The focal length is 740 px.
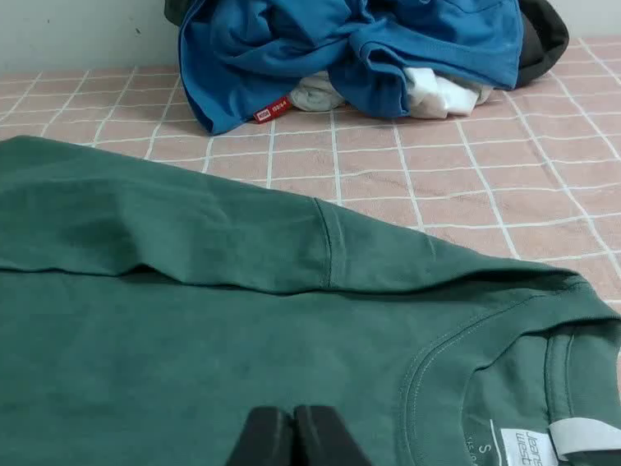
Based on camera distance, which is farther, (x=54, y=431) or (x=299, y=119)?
(x=299, y=119)

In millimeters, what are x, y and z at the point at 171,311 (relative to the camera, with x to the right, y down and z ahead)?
(-75, 43, 397)

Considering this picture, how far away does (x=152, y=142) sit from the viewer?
0.590 metres

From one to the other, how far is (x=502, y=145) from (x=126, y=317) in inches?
12.02

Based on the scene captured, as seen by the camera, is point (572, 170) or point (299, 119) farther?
point (299, 119)

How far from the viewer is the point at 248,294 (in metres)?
0.407

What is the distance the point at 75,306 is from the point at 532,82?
17.20 inches

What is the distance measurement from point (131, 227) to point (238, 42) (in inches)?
7.95

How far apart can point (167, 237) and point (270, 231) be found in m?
0.063

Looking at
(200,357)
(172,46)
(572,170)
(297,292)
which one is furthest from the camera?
(172,46)

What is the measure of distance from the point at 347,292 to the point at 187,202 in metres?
0.134

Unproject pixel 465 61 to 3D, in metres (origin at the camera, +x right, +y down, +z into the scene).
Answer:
(0.117, -0.130, 0.583)

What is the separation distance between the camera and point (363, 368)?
35.2 centimetres

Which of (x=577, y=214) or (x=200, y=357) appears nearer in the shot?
(x=200, y=357)

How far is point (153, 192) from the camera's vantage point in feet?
1.573

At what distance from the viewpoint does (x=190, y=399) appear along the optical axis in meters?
0.338

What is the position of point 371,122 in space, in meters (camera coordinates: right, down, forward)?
(0.048, -0.087, 0.596)

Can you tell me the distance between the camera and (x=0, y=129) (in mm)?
629

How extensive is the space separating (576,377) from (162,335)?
200 mm

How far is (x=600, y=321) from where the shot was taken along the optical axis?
0.373 m

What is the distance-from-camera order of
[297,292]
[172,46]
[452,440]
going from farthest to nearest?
[172,46] → [297,292] → [452,440]

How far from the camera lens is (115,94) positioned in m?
0.684

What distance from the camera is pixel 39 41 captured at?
75.1 cm
